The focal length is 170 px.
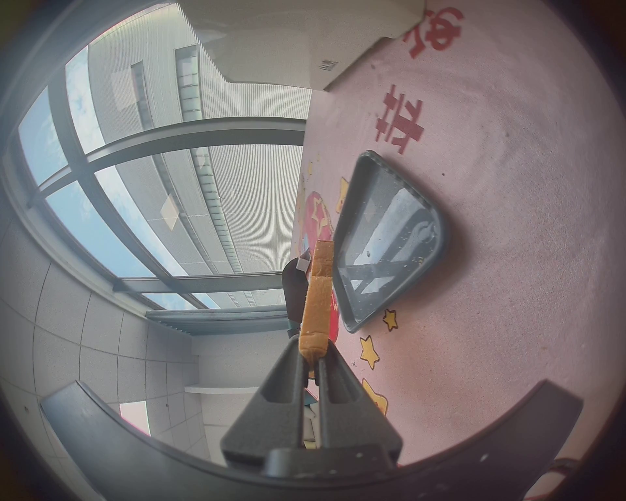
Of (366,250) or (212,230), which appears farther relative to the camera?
(212,230)

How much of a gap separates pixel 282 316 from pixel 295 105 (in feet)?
7.427

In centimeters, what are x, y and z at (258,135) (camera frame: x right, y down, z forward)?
(-21.6, -45.8, 57.9)

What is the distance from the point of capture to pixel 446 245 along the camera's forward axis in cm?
6.8

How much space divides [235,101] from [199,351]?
166.97 inches

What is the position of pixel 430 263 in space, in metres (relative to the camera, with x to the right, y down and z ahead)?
(0.061, 0.007, 0.077)

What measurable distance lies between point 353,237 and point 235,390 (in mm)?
3855

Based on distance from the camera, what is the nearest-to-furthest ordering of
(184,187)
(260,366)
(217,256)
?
(184,187), (217,256), (260,366)

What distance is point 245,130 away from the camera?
0.553m

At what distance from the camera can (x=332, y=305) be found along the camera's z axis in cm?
25.6

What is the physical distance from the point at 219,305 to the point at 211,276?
0.904 meters

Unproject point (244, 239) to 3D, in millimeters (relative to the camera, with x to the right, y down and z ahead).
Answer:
(-519, -79, 1241)

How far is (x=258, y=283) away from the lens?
5.593 feet

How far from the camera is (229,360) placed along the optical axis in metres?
2.962

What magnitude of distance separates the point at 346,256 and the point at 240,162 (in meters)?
0.817

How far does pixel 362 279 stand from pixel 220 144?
29.52 inches

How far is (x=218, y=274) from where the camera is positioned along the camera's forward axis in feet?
5.246

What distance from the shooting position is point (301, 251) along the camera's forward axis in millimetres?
501

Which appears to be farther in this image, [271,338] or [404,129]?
[271,338]

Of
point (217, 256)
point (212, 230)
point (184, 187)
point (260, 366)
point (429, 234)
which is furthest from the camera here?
point (260, 366)

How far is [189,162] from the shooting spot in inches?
26.23

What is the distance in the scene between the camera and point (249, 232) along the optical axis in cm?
119.1
